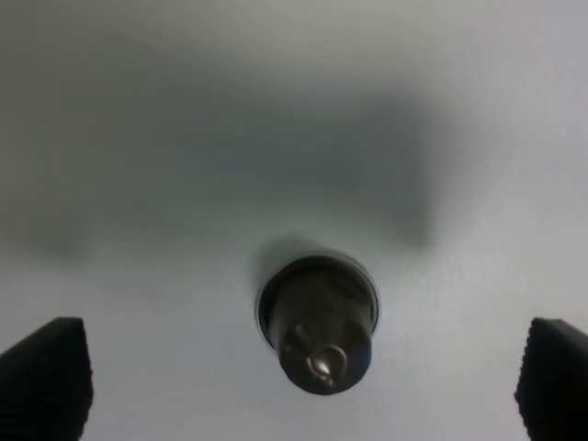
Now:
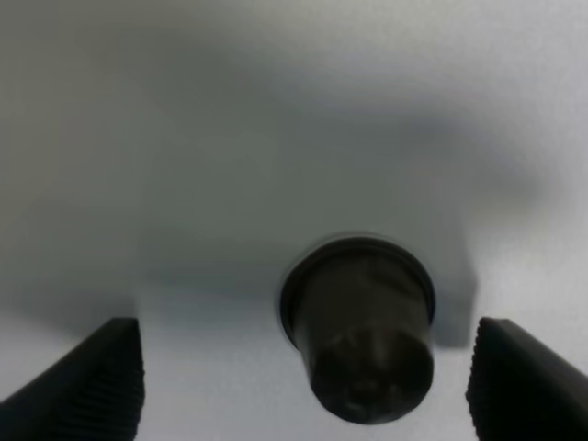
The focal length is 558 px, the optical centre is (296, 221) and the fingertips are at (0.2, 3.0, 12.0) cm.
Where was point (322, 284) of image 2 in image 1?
[290, 290]
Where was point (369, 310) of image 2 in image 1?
[325, 307]
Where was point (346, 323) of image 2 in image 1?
[307, 314]
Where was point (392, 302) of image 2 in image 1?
[343, 303]
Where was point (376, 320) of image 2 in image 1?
[330, 312]
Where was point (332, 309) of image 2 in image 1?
[297, 307]
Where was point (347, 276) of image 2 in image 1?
[310, 283]
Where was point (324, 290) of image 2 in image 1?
[292, 295]
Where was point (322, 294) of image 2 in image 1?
[289, 297]
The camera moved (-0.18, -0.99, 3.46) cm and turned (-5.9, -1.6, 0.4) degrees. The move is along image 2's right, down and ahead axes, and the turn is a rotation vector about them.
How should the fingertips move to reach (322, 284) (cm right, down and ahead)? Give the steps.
Match in image 1: (290, 290)
Lens distortion: small
With the camera's turn undone = (290, 290) rotated by (5.9, 1.6, -0.4) degrees = (306, 232)
Disparity in y = 232 - 284 = -52 px
Pixels from centre = 232 - 221 = 11 px
Depth = (focal length * move down - pixels from centre * move ahead) / disparity = (558 * (-0.99) - 11 * 3.46) / (-52) = (-552.42 - 38.06) / (-52) = -590.48 / (-52) = 11.4 cm
Right of the camera = (x - centre x) * depth / focal length = (322 - 296) * 11.4 / 558 = 0.5 cm
Down from the camera = (y - centre y) * depth / focal length = (284 - 221) * 11.4 / 558 = 1.3 cm
From the fingertips = (right, down, depth) - fingertips = (0.5, 1.3, 11.4) - (0.2, 3.0, 12.0) = (0.3, -1.7, -0.6) cm
If I closed now, would that point be between the fingertips? no
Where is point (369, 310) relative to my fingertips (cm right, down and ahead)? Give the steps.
Match in image 1: (325, 307)
Lens distortion: small
With the camera's turn undone = (325, 307) rotated by (5.9, 1.6, -0.4) degrees = (341, 249)
Disparity in y = 249 - 310 = -61 px
Pixels from centre = 249 - 221 = 28 px
Depth = (focal length * move down - pixels from centre * move ahead) / disparity = (558 * (-0.99) - 28 * 3.46) / (-61) = (-552.42 - 96.88) / (-61) = -649.3 / (-61) = 10.6 cm
Right of the camera = (x - centre x) * depth / focal length = (369 - 296) * 10.6 / 558 = 1.4 cm
Down from the camera = (y - centre y) * depth / focal length = (310 - 221) * 10.6 / 558 = 1.7 cm
From the fingertips = (right, down, depth) - fingertips = (1.4, 1.7, 10.6) - (0.2, 3.0, 12.0) = (1.2, -1.3, -1.4) cm
If I closed now, would that point be between the fingertips? maybe
